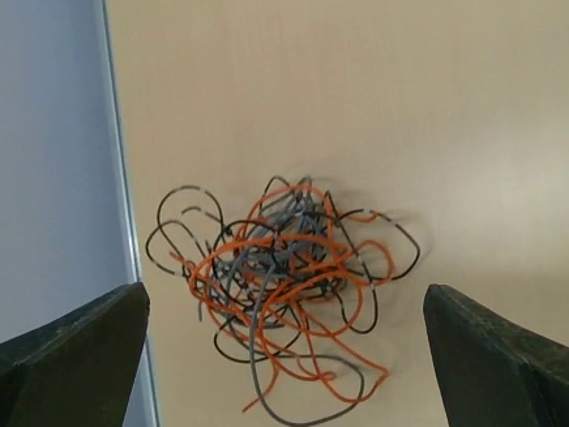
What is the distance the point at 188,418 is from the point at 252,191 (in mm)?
161

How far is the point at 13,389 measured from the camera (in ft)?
0.25

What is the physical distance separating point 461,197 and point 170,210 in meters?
0.19

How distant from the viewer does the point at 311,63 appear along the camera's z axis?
11.07 inches

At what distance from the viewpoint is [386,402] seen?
0.840ft

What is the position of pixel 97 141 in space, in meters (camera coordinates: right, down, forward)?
(-0.147, -0.056, 0.408)

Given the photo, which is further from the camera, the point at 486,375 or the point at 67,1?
the point at 67,1

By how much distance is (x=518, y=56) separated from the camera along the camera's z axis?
0.22 m

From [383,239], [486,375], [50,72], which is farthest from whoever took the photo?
[50,72]

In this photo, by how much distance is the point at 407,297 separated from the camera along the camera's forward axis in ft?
0.82

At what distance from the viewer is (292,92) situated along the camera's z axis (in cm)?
28.8

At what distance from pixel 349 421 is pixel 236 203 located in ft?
0.46

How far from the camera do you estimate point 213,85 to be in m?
0.32

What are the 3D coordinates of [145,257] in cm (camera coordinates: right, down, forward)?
(-9.8, 3.1, 36.2)

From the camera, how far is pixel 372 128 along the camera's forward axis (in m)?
0.26

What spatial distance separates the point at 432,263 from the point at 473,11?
11.7 centimetres

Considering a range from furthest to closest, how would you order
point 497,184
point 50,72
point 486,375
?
point 50,72 → point 497,184 → point 486,375

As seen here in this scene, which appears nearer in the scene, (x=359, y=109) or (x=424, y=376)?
(x=424, y=376)

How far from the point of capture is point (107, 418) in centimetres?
11.1

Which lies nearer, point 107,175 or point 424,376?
point 424,376

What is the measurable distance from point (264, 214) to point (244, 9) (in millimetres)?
122

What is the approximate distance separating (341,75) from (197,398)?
0.22 meters

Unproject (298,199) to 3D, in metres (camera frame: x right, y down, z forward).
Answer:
(0.008, -0.008, 0.275)
